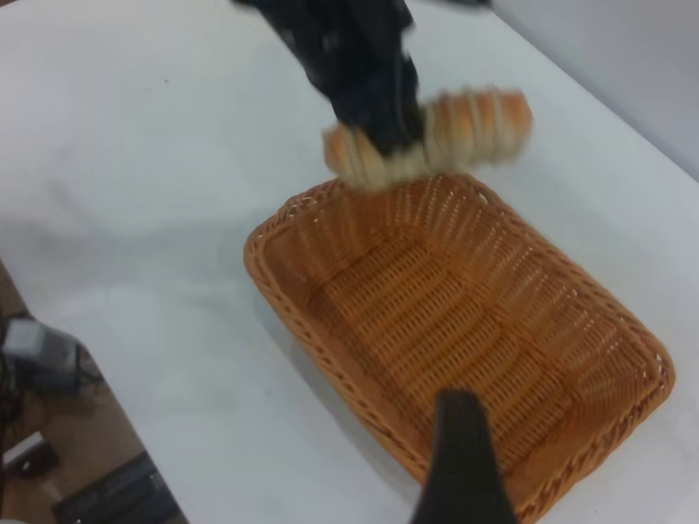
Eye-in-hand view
1. Tell me how far into the scene the bread near (474, 124) sits, measured from the camera.
409 millimeters.
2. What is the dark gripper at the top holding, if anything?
It is holding a piece of bread.
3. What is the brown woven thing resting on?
A white table
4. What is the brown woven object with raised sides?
A basket
5. Determine whether the point at (426, 37) or the basket near (474, 328) is closer to the camera.
The basket near (474, 328).
